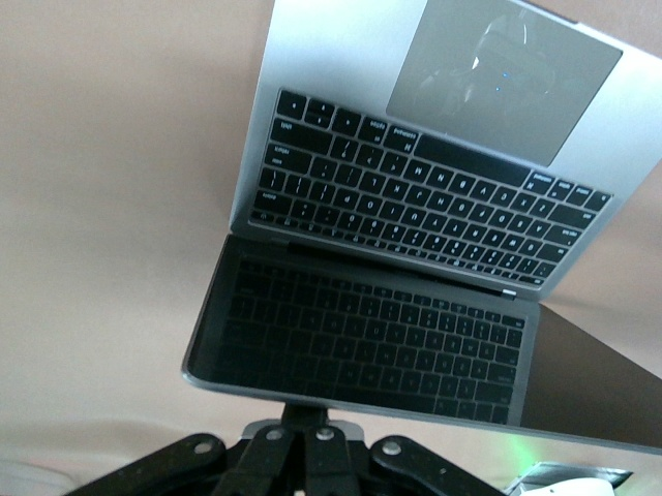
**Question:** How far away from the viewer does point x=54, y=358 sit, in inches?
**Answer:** ~15.2 in

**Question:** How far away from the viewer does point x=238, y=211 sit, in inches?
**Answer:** ~11.9 in

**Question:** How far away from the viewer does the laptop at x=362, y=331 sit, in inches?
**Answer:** ~9.8 in

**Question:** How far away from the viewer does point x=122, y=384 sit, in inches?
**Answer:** ~16.4 in

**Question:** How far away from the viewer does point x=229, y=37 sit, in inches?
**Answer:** ~9.4 in

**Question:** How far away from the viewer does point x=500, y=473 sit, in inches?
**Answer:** ~23.8 in

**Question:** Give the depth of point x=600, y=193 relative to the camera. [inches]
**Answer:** ~12.6 in

